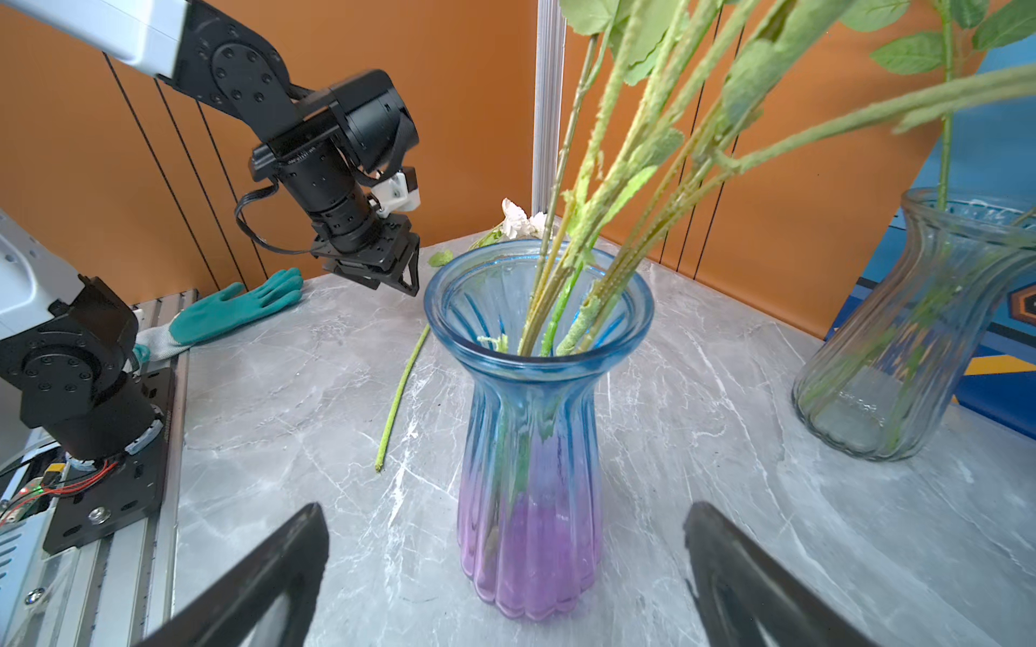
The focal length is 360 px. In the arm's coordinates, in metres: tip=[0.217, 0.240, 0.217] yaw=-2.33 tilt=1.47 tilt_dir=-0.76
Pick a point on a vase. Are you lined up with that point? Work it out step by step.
Vase: at (530, 473)
Going straight down, the gripper lands: below the picture
Gap right in the picture ≈ 0.010 m
Gap up in the picture ≈ 0.062 m
Picture right, in the arm's axes = (cos(yaw), sin(yaw)) = (cos(-2.33), sin(-2.33)) = (-0.688, -0.725)
Picture up, in the arm's axes = (-sin(yaw), cos(yaw)) = (0.725, -0.688)
Move = gap right * picture right + gap up * picture up = 0.010 * (-0.688, -0.725) + 0.062 * (0.725, -0.688) = (0.038, -0.050) m
New position = tip + move = (0.217, 0.240) + (0.038, -0.050) = (0.255, 0.190) m
Distance to move = sqrt(0.038^2 + (-0.050)^2) = 0.063 m
Lined up (within 0.02 m)? 0.063 >= 0.02, so no
